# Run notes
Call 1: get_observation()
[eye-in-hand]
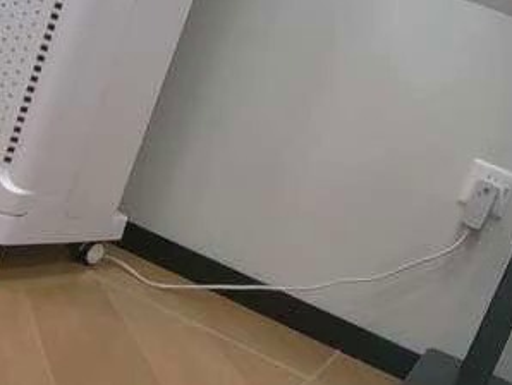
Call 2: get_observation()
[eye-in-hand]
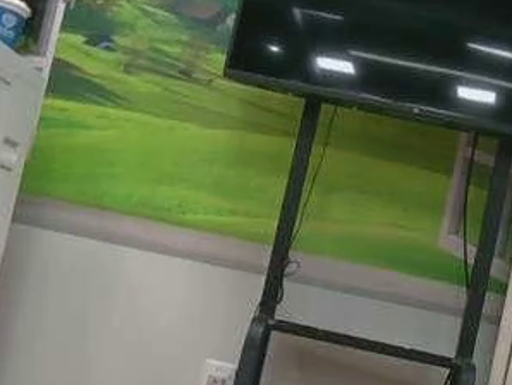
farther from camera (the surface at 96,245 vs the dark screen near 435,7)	surface at 96,245
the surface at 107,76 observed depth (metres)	1.99
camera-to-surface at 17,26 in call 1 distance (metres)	0.93
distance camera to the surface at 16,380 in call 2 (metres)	1.89
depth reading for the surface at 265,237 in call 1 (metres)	1.34
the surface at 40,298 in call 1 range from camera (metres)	0.97
